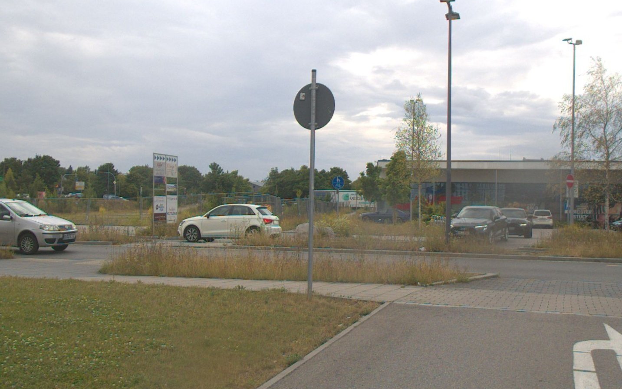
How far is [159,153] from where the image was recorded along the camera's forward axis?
30530mm

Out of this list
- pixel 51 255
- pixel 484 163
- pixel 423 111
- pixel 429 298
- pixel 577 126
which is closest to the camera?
pixel 429 298

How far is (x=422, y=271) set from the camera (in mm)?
12454

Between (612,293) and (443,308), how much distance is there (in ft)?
14.6

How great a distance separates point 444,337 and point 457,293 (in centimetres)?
383

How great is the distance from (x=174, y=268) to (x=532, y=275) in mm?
7579

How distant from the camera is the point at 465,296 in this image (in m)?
10.5

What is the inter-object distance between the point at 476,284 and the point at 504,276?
2243 mm

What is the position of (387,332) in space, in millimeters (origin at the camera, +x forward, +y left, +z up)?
(7408, -800, -1379)

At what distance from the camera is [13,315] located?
768 centimetres

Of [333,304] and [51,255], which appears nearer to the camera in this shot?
[333,304]

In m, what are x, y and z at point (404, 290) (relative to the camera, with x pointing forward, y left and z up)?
(11.18, -1.48, -1.45)

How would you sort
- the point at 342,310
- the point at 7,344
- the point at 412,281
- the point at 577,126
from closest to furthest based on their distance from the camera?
the point at 7,344 < the point at 342,310 < the point at 412,281 < the point at 577,126

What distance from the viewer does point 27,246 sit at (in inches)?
765

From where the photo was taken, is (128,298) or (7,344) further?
(128,298)

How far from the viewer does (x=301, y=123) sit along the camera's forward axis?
932 cm

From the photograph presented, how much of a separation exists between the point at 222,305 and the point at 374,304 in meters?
1.99

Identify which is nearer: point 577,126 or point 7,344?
point 7,344

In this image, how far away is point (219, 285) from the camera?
37.4ft

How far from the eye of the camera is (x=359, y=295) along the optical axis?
404 inches

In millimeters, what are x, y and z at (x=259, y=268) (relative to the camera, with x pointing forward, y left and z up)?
(13497, 995, -1344)

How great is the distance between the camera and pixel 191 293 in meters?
9.62

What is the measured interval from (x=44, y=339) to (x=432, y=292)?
20.4 ft
